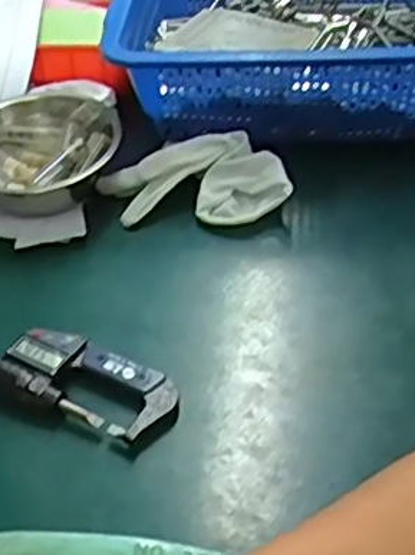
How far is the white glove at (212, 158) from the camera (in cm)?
58.8
